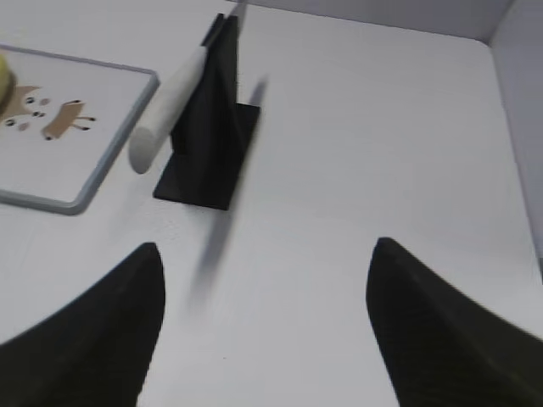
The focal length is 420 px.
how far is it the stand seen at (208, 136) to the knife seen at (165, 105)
10.6 cm
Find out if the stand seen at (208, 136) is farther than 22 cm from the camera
Yes
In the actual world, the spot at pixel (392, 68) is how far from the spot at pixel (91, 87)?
39.3 cm
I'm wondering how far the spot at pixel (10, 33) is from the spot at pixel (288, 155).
42.2 cm
